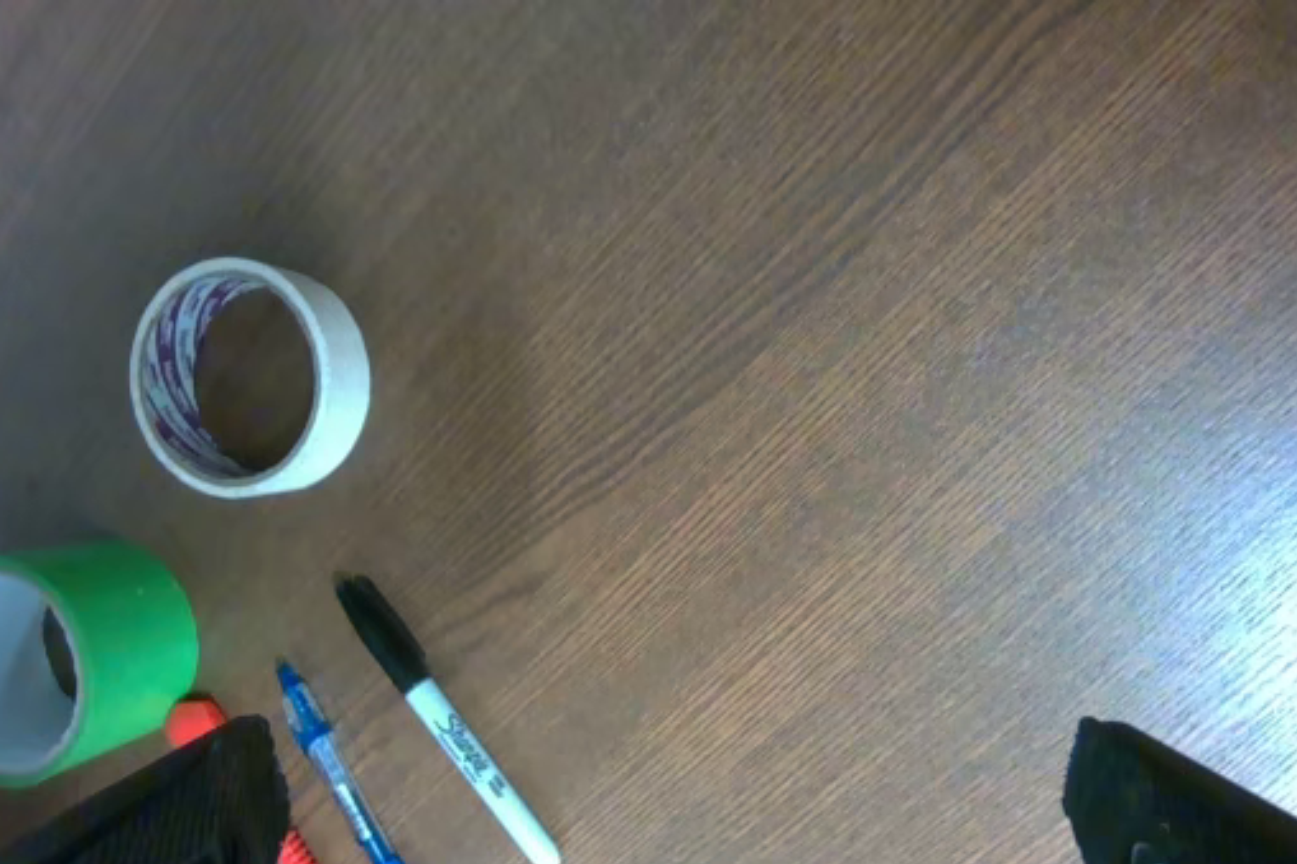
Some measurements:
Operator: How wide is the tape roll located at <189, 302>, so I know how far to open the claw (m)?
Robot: Close to 0.095 m.
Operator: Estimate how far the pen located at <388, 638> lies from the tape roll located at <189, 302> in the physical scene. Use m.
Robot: My estimate is 0.153 m.
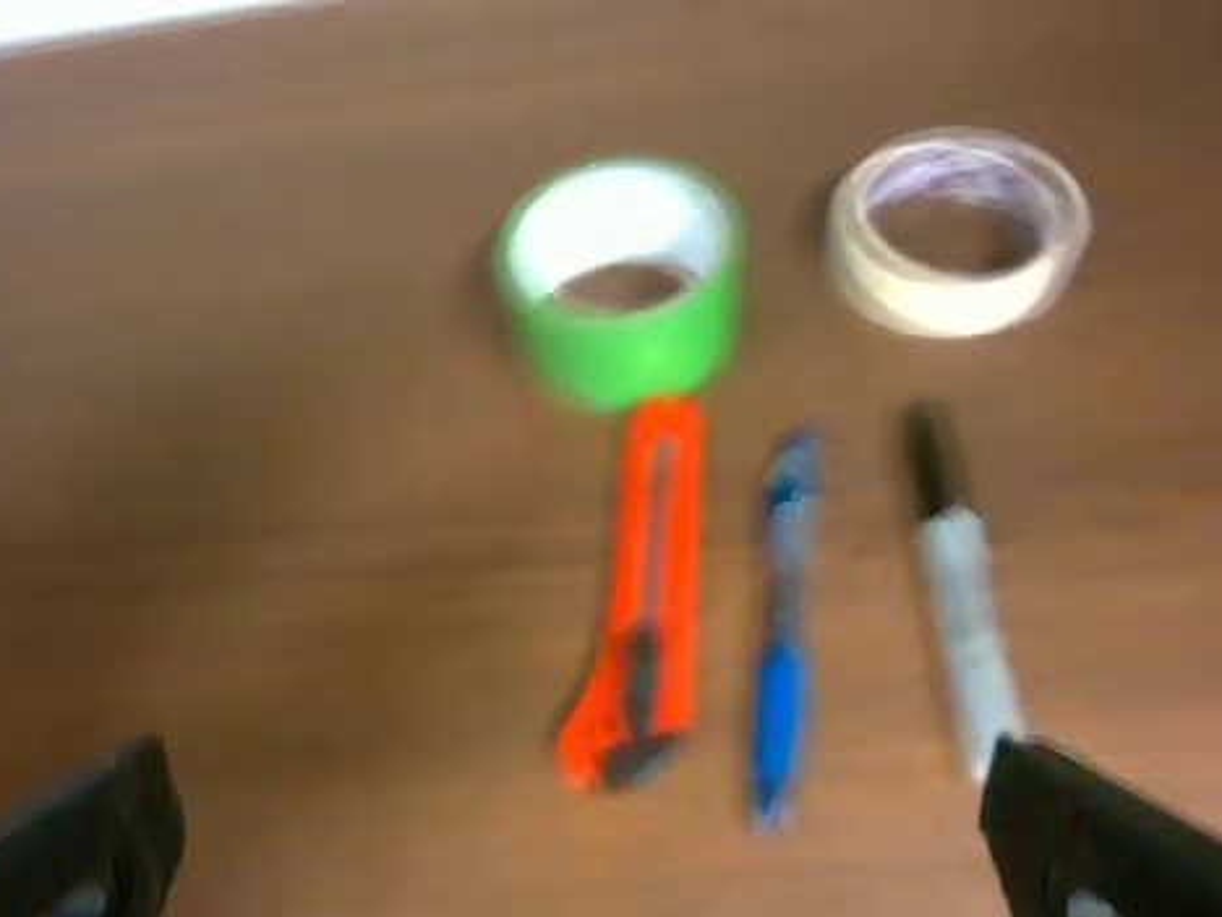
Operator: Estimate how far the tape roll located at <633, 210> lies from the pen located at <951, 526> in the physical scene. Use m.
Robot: My estimate is 0.177 m.
